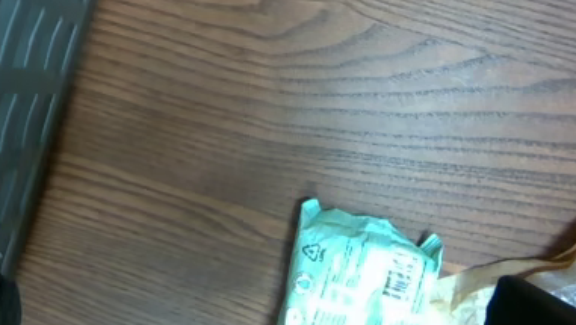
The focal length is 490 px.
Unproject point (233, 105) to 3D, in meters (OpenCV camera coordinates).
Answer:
(-0.032, -0.033, 0.280)

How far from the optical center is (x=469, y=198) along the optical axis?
11.34 inches

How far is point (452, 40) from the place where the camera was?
279mm

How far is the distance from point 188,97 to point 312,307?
134mm

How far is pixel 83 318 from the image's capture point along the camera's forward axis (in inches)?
11.47

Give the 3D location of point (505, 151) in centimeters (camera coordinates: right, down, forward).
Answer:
(12.1, -0.7, 28.6)

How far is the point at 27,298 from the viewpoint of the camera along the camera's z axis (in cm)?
28.9

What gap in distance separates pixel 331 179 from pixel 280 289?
7.1 cm

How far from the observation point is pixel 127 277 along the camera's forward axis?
0.949 feet

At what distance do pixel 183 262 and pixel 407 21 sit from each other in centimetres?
18.8

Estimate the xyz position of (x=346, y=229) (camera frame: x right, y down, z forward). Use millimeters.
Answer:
(31, 35, 274)

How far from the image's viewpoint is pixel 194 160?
0.283 meters

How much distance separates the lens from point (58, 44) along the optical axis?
23.3 cm

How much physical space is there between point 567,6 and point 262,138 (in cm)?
18.4

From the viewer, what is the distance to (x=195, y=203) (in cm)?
28.5

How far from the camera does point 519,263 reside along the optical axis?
291 millimetres

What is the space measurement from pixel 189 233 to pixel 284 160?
0.070m

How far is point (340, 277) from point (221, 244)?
7.1 cm
